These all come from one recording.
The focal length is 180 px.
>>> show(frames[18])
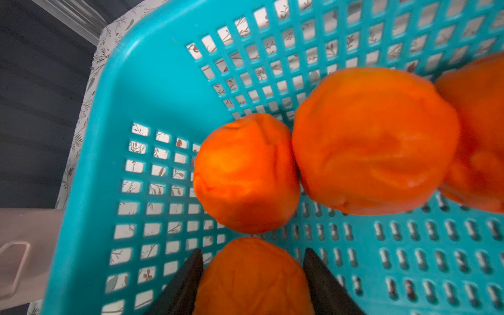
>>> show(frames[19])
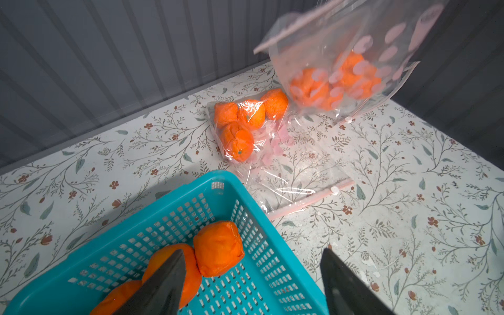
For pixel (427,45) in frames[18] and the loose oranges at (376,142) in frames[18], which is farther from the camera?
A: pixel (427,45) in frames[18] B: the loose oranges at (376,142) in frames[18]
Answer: A
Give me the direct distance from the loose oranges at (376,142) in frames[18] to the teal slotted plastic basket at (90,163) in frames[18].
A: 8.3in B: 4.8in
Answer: B
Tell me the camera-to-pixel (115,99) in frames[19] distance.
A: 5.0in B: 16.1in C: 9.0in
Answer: B
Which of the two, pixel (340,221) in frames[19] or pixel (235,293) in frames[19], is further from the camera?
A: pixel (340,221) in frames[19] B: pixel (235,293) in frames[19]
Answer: A
